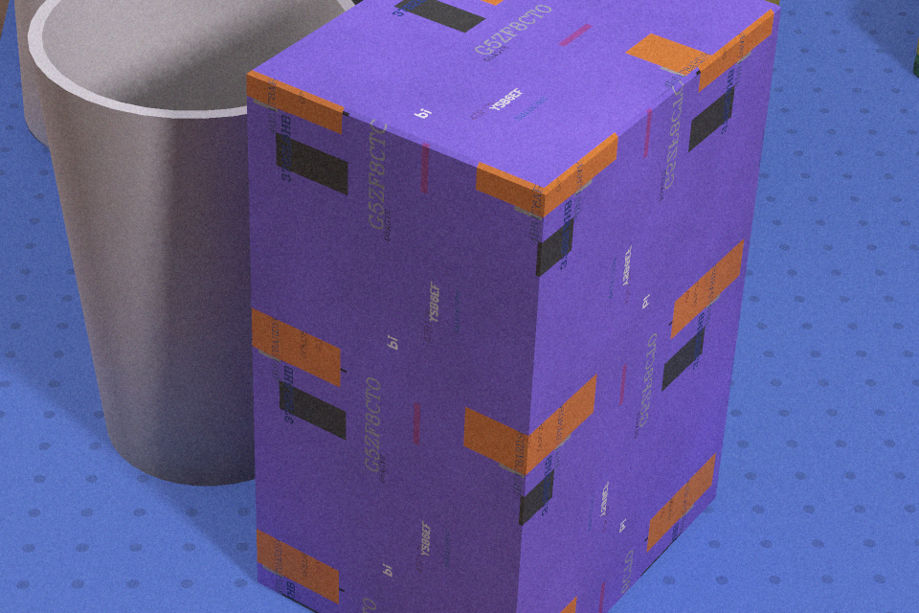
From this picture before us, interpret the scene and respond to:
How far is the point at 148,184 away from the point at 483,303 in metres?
0.090

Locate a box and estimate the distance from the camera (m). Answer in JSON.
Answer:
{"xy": [497, 294], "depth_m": 0.417}

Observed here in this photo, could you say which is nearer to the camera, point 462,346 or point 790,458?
point 462,346

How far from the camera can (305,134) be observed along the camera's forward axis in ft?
1.400

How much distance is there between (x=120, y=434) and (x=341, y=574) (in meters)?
0.077

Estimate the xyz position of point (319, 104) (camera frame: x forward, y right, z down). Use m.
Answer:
(0.421, -0.026, -0.037)

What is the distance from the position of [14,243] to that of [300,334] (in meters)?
0.177

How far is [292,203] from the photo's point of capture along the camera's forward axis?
0.438 meters

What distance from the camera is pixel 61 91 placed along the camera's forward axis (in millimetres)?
469

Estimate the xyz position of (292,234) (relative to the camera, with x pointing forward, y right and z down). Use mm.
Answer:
(442, -32, -14)

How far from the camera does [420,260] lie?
42.5cm

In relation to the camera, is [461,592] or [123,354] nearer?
[461,592]

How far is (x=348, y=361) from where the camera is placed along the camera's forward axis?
451 mm

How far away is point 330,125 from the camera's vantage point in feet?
1.384

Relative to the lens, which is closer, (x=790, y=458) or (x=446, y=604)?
(x=446, y=604)

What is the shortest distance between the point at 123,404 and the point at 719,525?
0.140 m

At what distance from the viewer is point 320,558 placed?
1.598 ft

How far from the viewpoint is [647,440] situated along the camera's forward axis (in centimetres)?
48.3
